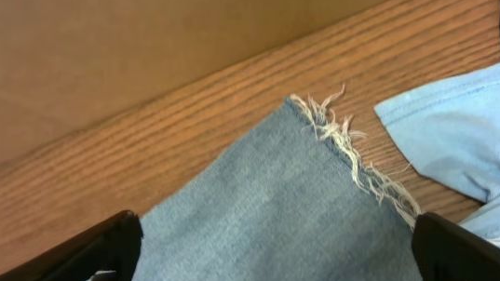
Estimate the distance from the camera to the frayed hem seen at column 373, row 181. approximately 18.7 centimetres
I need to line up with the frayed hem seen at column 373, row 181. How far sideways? right: 6.0 centimetres
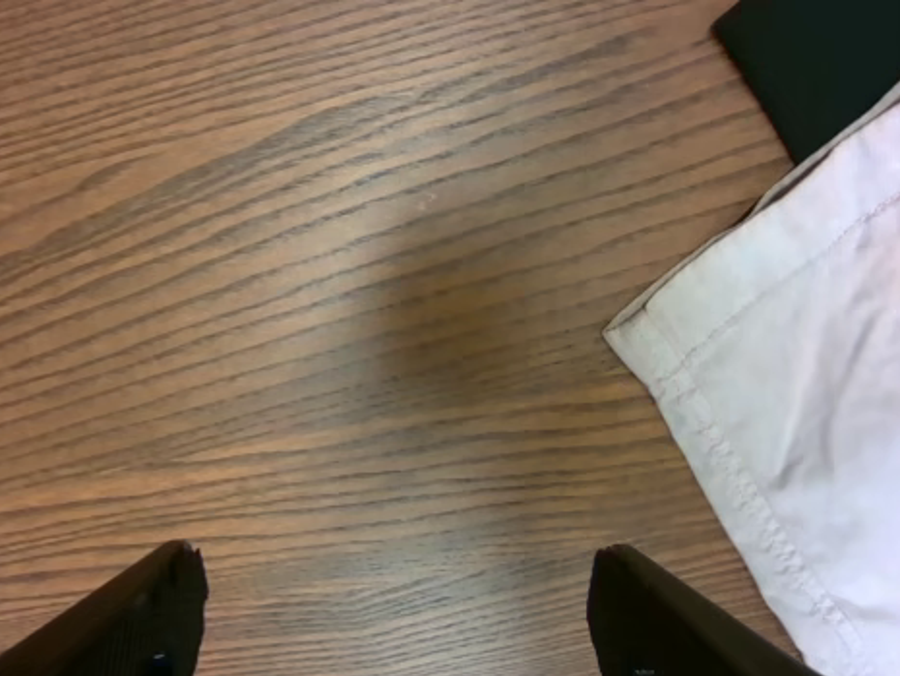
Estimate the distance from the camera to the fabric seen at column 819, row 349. approximately 23.0 centimetres
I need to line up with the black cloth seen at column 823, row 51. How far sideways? right: 14.4 centimetres
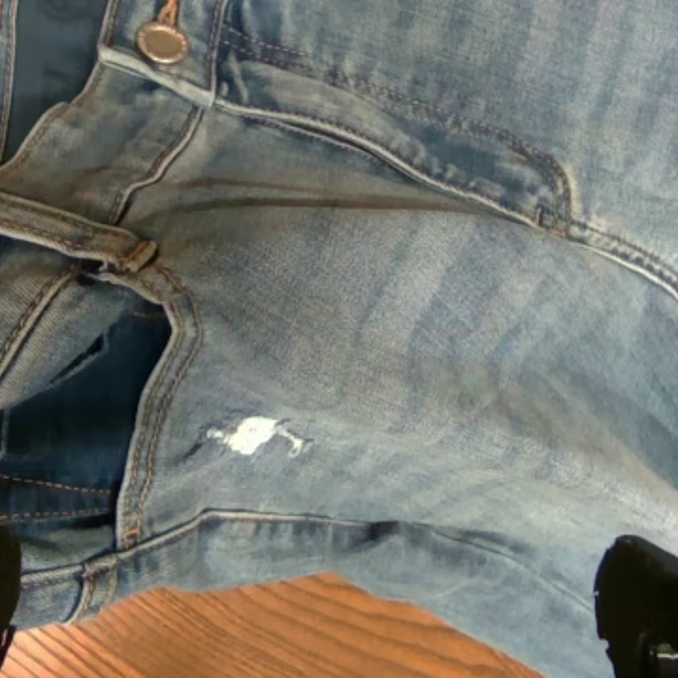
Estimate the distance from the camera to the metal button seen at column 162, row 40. approximately 22.1 centimetres
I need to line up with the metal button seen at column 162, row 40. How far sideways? left: 5.4 centimetres
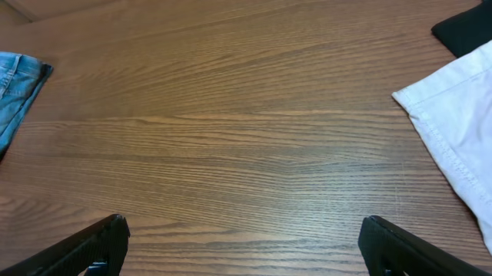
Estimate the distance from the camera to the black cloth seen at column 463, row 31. approximately 30.7 centimetres
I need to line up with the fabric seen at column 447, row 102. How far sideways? right: 22.9 centimetres
